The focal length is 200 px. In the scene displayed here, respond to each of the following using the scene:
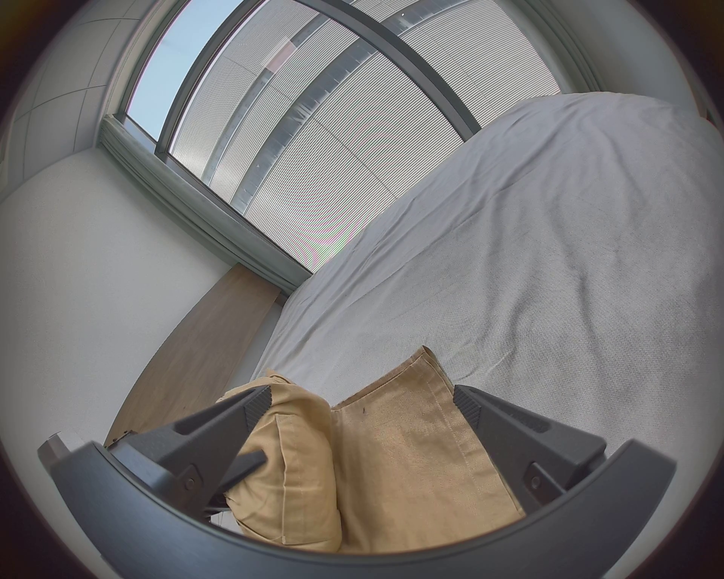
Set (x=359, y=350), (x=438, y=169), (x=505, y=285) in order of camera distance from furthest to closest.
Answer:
(x=438, y=169), (x=359, y=350), (x=505, y=285)

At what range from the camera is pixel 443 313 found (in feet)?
0.945

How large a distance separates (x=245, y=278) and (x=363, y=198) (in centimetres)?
97.9

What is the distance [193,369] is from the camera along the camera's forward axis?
732 mm

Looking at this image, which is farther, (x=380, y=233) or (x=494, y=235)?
(x=380, y=233)

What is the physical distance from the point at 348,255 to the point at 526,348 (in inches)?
33.46

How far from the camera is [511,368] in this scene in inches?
6.48

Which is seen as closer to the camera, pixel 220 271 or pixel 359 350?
pixel 359 350

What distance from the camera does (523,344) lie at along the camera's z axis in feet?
0.549

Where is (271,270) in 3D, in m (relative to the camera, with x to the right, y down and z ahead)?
(-0.641, -0.137, 1.317)

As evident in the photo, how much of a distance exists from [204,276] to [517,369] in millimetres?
1554

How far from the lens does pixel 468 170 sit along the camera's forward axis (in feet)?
1.746

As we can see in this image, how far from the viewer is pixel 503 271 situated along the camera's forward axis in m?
0.242

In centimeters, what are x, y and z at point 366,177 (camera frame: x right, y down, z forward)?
(2.8, -66.5, 106.3)

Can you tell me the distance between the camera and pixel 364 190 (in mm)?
1106

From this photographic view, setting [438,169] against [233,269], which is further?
[233,269]

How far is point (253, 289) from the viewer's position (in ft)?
4.149

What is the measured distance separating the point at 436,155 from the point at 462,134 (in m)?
0.195

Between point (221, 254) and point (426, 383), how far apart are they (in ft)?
5.104

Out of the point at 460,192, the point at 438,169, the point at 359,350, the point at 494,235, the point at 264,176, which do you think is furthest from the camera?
the point at 264,176

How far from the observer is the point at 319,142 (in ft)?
3.111

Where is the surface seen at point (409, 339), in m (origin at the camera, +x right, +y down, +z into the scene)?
(0.078, 0.081, 0.309)

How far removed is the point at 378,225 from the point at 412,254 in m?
0.466
